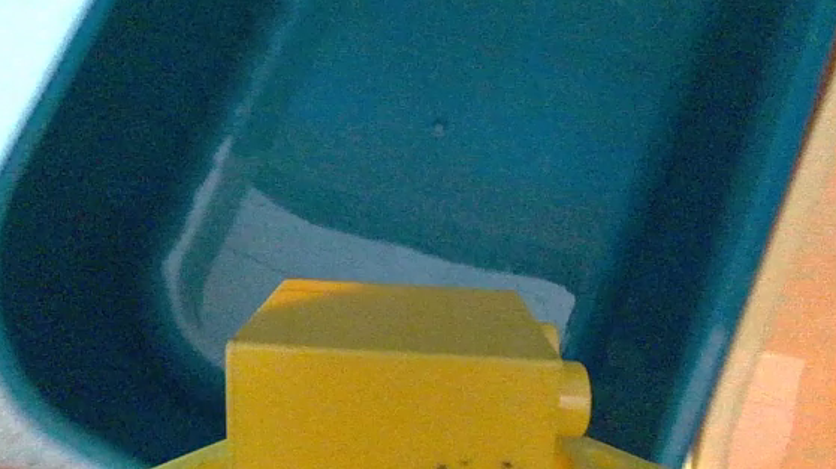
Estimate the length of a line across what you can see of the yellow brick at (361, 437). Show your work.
Actual span ≈ 3.6 cm
Endpoints: (227, 430), (554, 448)
Apparent span = √((554 - 227)² + (448 - 430)²) = 327 px
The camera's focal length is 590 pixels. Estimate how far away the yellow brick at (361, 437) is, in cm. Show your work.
Distance from the camera = focal length × actual span / apparent span = 590 × 3.6 / 327 = 6.5 cm
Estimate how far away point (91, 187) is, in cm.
15.5
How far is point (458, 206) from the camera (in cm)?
19.3
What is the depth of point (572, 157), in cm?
19.3
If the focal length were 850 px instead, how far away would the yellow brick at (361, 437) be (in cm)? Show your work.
Distance from the camera = focal length × actual span / apparent span = 850 × 3.6 / 327 = 9.4 cm
